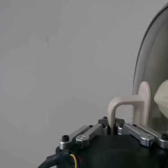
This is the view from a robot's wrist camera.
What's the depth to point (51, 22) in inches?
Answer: 18.5
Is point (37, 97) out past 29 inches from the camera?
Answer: no
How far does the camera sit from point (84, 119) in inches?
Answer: 20.2
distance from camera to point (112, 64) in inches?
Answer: 18.8
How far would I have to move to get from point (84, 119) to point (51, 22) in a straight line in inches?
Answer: 12.8
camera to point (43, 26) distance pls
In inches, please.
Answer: 18.6
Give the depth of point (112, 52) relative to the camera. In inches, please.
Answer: 18.6
